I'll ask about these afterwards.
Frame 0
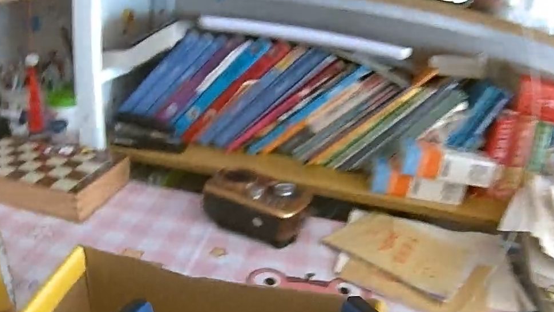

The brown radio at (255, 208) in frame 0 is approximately 0.088 m in width.
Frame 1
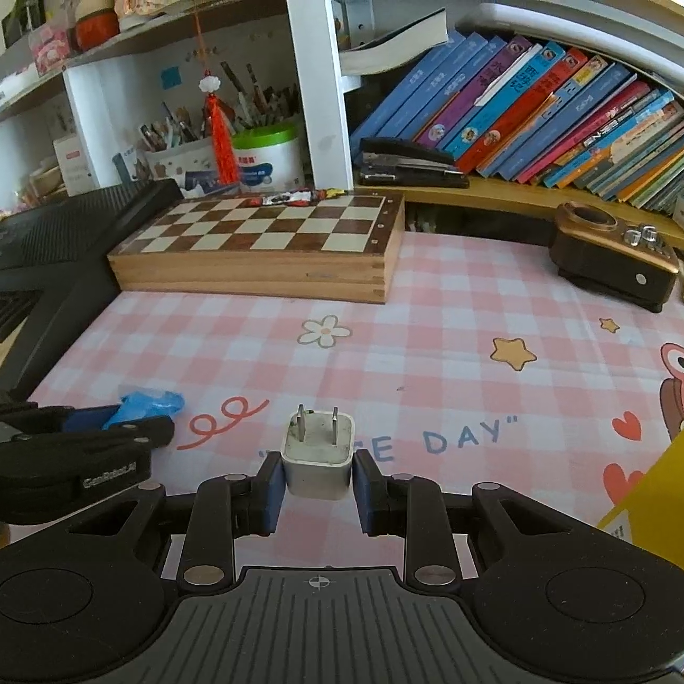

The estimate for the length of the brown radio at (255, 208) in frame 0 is 0.140 m.
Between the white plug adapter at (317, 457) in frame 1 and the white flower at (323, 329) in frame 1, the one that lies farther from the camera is the white flower.
